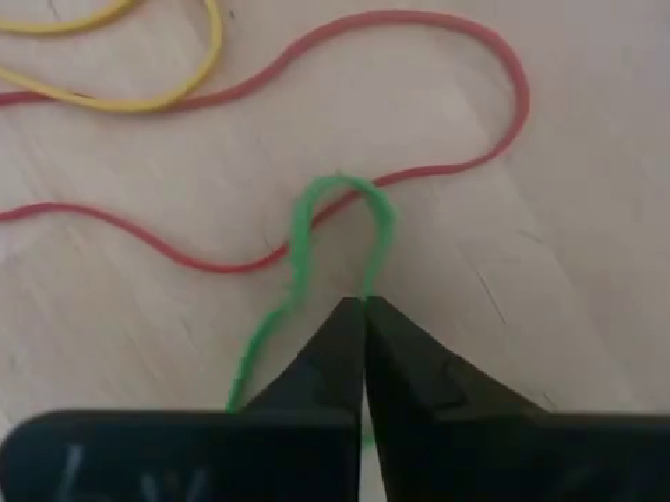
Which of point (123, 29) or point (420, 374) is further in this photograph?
point (123, 29)

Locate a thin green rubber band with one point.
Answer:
[327,229]

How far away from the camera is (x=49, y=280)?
0.344 feet

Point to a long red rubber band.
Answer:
(291,154)

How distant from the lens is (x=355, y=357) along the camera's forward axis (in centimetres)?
7.3

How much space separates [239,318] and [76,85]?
2.59 inches

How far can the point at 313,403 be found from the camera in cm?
5.9

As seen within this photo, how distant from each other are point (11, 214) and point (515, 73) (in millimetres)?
119

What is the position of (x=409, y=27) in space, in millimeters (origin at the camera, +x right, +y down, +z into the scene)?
(16, -49, 98)

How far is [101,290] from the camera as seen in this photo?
105 mm

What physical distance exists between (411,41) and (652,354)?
0.09 metres

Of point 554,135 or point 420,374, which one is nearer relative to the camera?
point 420,374

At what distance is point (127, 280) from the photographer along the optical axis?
0.342ft

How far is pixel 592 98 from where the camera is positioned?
9.8 centimetres

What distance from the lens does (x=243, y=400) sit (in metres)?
0.10

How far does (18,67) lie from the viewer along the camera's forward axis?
0.10m

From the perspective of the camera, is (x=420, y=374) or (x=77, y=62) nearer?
(x=420, y=374)

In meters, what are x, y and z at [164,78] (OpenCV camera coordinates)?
(-0.039, -0.039, 0.101)

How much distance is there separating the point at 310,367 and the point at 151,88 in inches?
2.91
